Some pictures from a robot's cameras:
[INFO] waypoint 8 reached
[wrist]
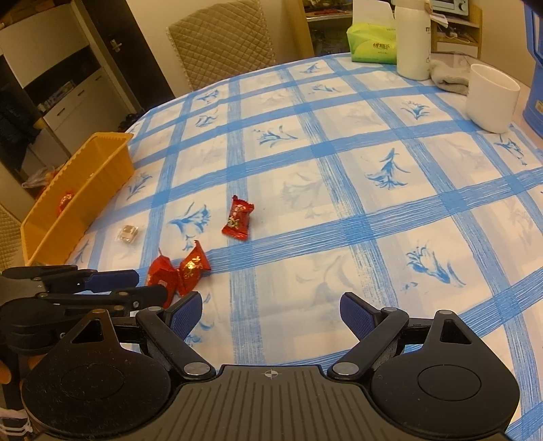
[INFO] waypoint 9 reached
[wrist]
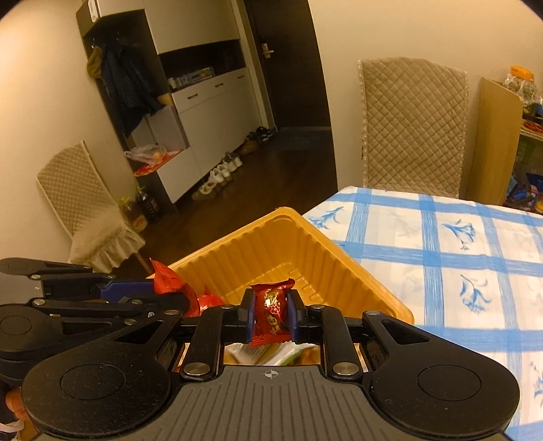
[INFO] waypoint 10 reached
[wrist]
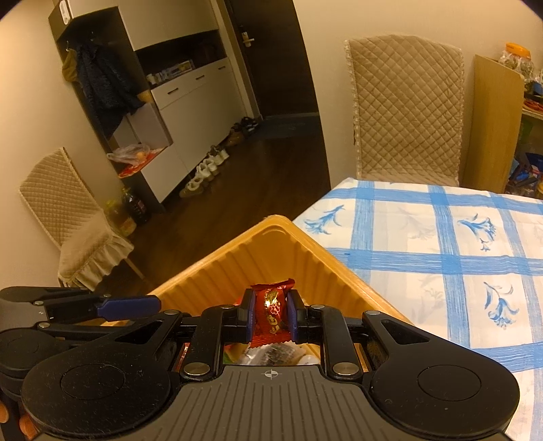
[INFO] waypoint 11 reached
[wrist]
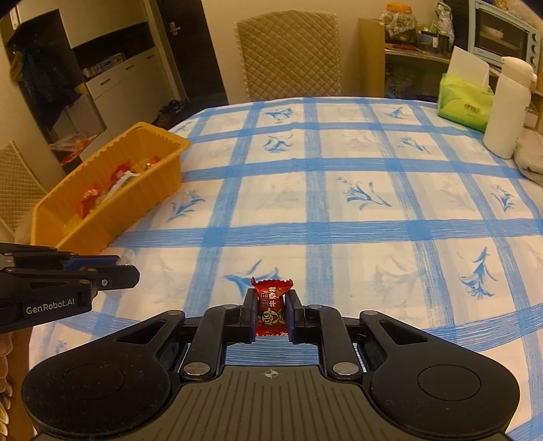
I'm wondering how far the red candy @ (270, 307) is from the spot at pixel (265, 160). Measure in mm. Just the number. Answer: 266
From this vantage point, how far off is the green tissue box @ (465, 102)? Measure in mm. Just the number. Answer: 329
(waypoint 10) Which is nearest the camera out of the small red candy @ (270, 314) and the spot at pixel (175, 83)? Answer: small red candy @ (270, 314)
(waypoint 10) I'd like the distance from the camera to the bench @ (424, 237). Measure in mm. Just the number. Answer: 272
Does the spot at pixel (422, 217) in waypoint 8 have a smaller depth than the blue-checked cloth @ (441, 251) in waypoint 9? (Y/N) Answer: Y
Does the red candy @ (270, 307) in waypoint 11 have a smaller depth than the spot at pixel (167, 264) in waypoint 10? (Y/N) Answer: Y
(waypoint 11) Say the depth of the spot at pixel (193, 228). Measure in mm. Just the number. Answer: 291
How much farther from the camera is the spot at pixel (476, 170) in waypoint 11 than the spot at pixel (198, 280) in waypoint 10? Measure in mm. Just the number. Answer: 42
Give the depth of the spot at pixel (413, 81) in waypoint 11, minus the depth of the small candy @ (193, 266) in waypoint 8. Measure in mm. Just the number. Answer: 751
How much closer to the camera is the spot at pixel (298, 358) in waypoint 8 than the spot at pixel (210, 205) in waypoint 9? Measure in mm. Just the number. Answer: 1819
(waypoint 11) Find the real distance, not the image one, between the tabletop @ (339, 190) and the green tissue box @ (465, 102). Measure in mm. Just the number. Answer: 356
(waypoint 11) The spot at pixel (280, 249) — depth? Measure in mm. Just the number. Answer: 252
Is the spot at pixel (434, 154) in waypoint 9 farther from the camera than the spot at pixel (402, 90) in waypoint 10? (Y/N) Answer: Y
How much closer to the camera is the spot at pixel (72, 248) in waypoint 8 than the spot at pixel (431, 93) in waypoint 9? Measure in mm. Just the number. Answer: 360
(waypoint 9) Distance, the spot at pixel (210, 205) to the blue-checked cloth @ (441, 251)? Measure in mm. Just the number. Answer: 1867
